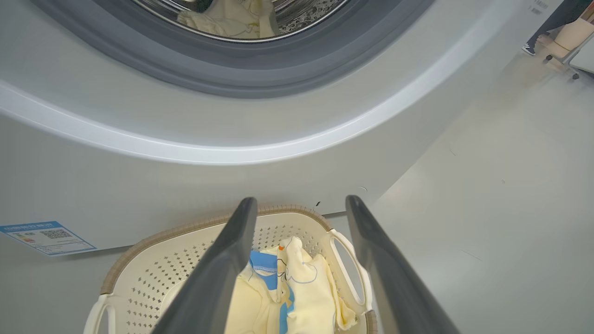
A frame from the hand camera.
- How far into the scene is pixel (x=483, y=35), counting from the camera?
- About 18.8 cm.
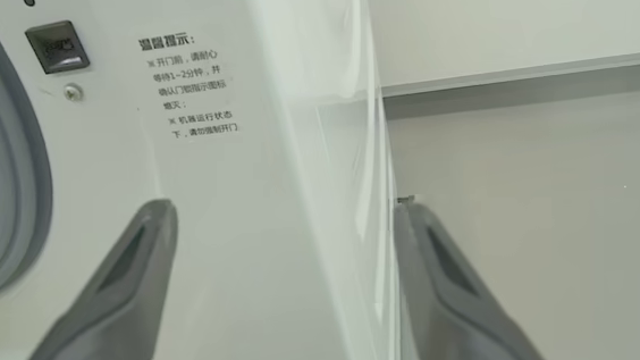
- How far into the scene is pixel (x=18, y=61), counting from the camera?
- About 22.3 cm.
